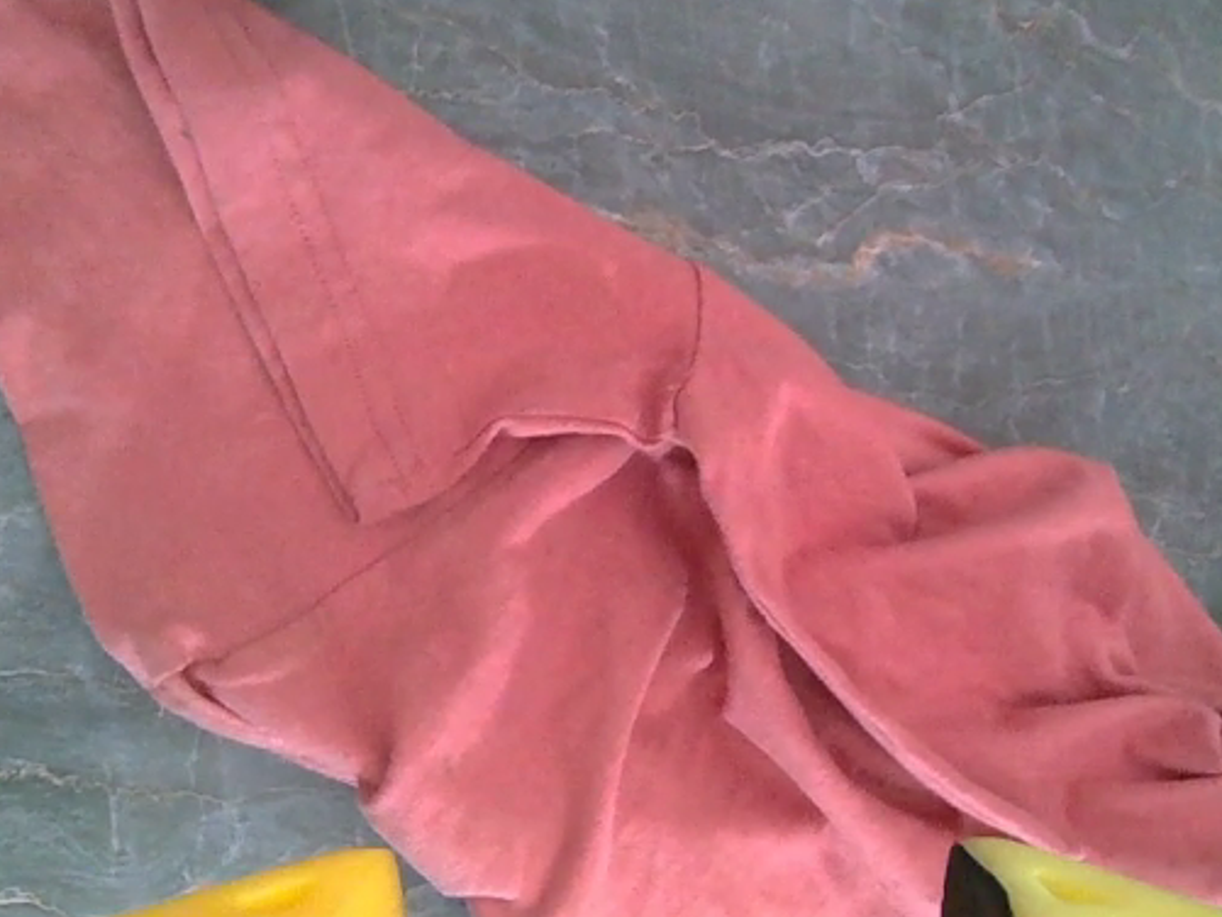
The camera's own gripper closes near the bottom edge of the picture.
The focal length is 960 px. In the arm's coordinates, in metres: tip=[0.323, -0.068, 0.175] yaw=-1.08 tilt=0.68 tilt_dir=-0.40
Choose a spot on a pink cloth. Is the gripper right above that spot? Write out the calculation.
Pink cloth: pixel (445, 491)
Going straight down, the gripper lands at: (330, 669)
Gap right in the image ~ 0.029 m
Gap up in the image ~ 0.041 m
Image right, in the arm's axes = (cos(yaw), sin(yaw)) = (cos(-1.08), sin(-1.08)) = (0.471, -0.882)
Image up, in the arm's axes = (-sin(yaw), cos(yaw)) = (0.882, 0.471)
Move = gap right * image right + gap up * image up = 0.029 * (0.471, -0.882) + 0.041 * (0.882, 0.471) = (0.050, -0.006) m
Goal = tip + move = (0.323, -0.068) + (0.050, -0.006) = (0.373, -0.074) m
Distance to move = sqrt(0.050**2 + (-0.006)**2) = 0.050 m
Lined up (within 0.02 m)? 0.050 >= 0.02, so no
